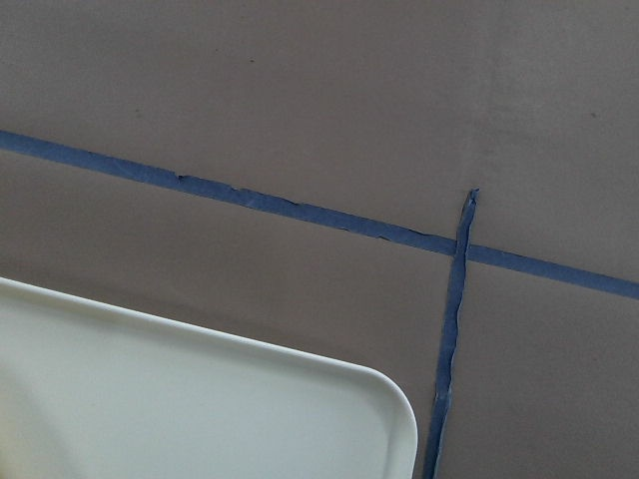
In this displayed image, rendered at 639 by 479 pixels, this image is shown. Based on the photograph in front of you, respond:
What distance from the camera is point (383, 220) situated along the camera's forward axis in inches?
10.50

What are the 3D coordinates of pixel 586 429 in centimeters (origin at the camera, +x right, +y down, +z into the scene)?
(15.2, 10.7, 26.4)

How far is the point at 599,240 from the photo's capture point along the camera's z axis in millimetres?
287

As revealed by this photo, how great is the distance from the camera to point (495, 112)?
29.1 centimetres

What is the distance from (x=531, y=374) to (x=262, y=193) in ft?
0.605

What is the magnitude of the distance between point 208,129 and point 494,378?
213mm

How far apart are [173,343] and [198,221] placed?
6.5 centimetres

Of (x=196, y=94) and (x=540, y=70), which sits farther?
(x=540, y=70)

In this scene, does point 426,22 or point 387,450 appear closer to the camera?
point 387,450

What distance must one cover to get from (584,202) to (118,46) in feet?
0.962

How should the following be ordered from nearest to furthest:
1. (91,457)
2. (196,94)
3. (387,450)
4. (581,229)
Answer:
1. (91,457)
2. (387,450)
3. (196,94)
4. (581,229)

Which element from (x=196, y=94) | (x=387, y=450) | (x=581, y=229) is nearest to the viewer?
(x=387, y=450)

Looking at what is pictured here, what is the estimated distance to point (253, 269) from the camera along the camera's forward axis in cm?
24.9

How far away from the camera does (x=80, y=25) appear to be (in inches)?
10.19

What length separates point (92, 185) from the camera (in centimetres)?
24.4

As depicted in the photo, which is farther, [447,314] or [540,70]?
[540,70]

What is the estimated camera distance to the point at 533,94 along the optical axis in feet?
0.980

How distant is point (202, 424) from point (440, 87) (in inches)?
9.32

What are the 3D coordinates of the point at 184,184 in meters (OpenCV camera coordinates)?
(-0.074, -0.031, 0.252)

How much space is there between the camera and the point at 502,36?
0.994 ft

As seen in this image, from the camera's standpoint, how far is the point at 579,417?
265 millimetres

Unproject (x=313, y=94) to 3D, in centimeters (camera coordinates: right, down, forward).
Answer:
(-0.4, -8.7, 27.4)

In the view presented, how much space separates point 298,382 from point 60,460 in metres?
0.117
